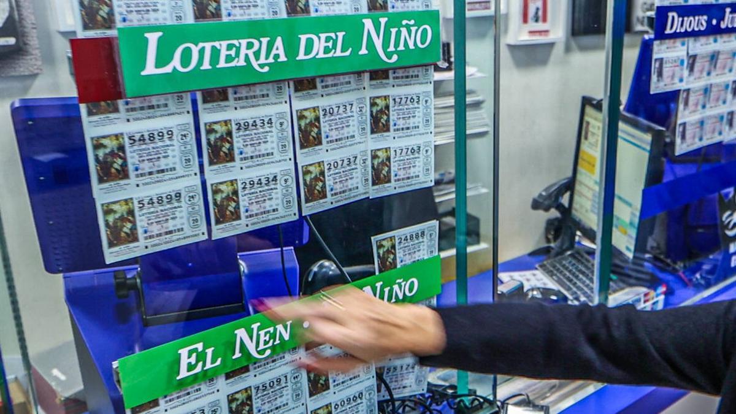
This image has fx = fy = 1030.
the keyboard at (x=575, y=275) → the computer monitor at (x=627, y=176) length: 0.29 m
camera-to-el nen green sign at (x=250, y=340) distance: 1.31 m
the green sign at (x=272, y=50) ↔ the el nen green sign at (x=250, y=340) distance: 0.37 m
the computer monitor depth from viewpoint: 1.94 m
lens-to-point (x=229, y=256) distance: 1.29 m
